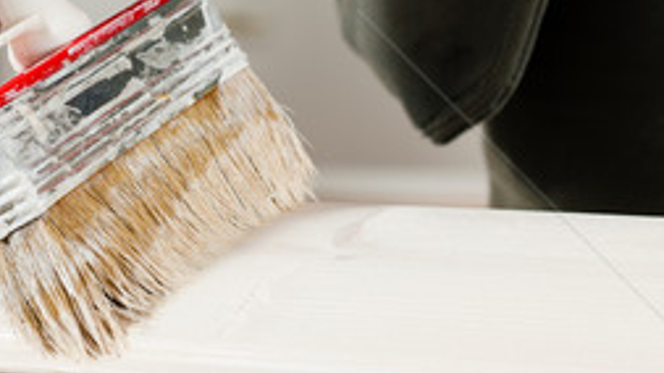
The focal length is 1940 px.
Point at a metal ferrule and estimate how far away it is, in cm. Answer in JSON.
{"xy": [77, 116], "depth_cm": 53.6}
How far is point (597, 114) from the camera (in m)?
0.68
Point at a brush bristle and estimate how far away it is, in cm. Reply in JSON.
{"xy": [150, 219], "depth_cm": 53.9}
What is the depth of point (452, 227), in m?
0.53
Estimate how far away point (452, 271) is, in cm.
51.1
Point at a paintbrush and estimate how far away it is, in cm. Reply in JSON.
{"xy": [85, 95], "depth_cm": 53.7}
